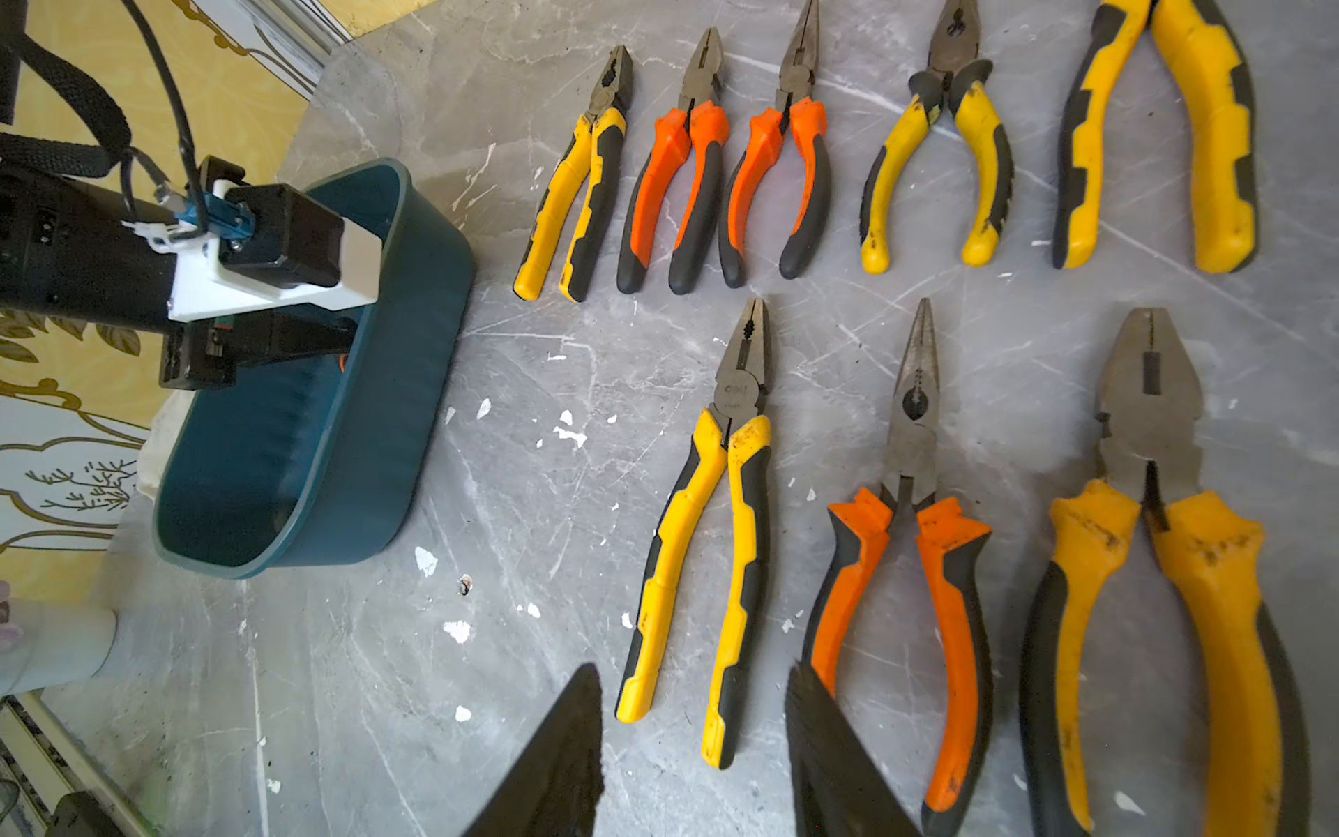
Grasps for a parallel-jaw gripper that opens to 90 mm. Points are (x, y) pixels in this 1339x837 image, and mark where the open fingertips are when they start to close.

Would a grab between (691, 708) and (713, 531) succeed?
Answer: No

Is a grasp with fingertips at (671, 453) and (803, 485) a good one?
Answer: Yes

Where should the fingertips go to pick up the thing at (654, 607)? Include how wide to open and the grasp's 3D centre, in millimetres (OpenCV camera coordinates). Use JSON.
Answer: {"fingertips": [[656, 491], [801, 521]], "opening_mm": 69, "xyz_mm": [18, 35, 208]}

